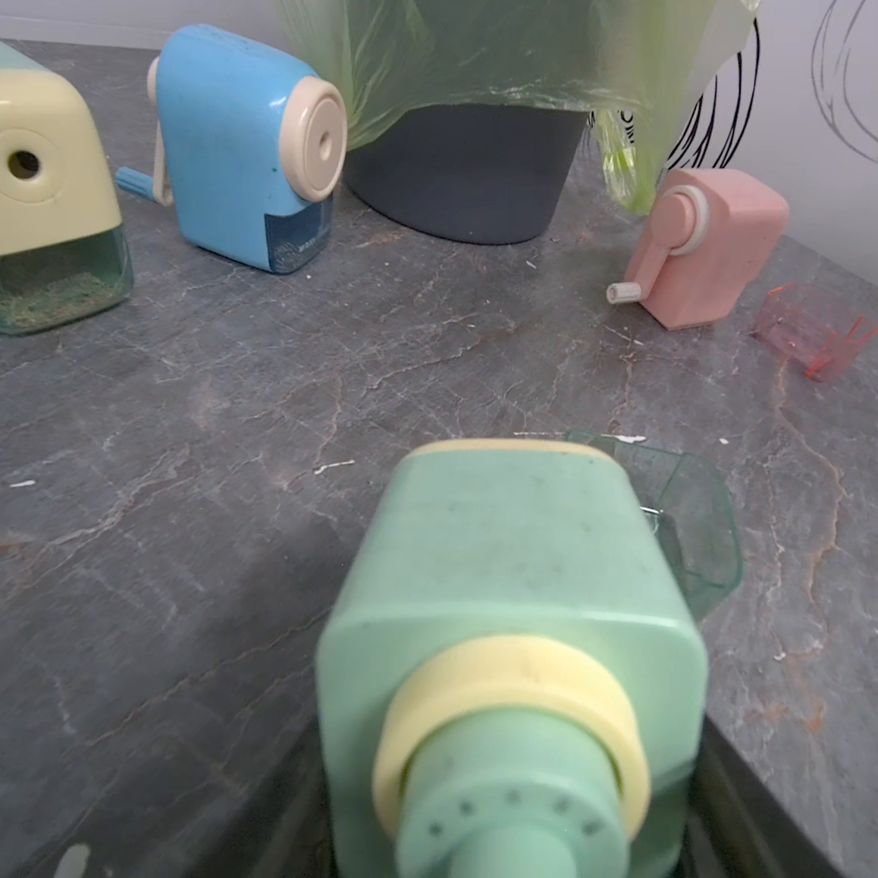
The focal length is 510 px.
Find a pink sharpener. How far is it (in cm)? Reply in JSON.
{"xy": [718, 216], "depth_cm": 27.9}
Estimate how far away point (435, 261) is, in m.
0.312
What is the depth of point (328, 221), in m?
0.276
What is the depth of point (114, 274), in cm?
20.9
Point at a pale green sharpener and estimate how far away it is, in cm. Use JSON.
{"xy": [511, 550], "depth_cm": 7.1}
